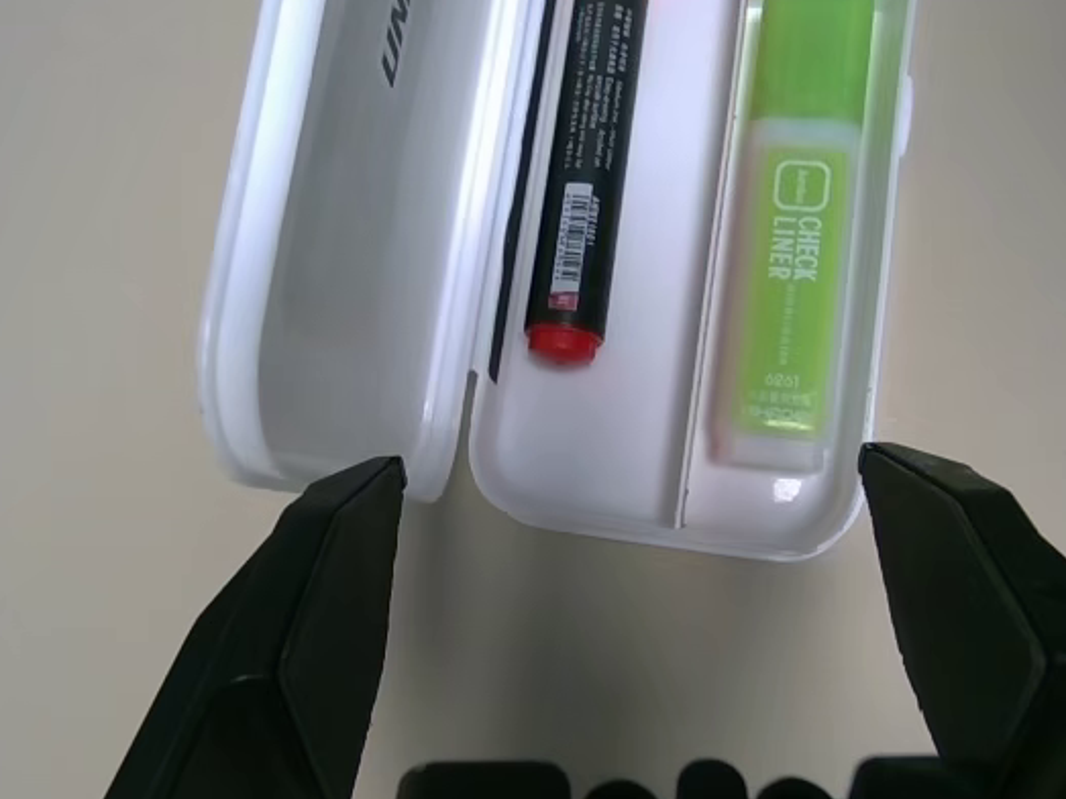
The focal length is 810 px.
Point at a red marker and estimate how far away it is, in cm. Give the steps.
Pixel: (598, 94)
Opposite edges: (552, 154), (625, 163)
Apparent size = √((625 − 552)² + (163 − 154)²) = 74 px
Actual size ≈ 1.7 cm
Depth = focal length × actual size / apparent size = 810 × 1.7 / 74 = 18.6 cm
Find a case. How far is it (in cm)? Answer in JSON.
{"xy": [376, 243], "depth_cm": 13.9}
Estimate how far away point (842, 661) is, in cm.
17.2
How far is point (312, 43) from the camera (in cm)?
10.1
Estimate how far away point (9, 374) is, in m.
0.207
